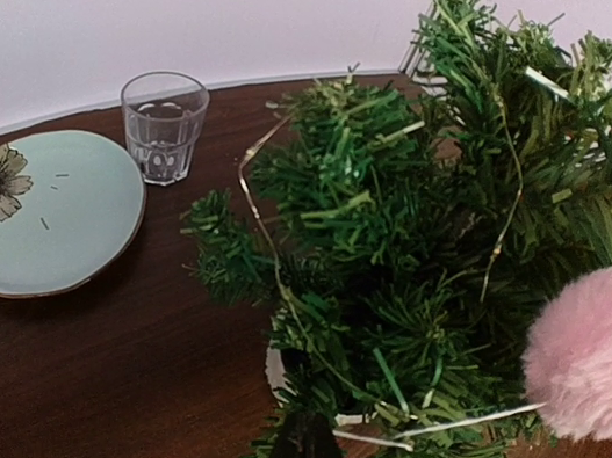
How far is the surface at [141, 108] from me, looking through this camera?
35.5 cm, roughly.
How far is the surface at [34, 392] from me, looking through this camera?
22.0 cm, roughly.
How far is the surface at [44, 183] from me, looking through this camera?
32.2 cm, roughly.
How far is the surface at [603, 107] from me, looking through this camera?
8.3 cm, roughly.
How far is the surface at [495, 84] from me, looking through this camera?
11.0 cm, roughly.
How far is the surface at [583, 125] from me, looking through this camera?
9.1 cm, roughly.
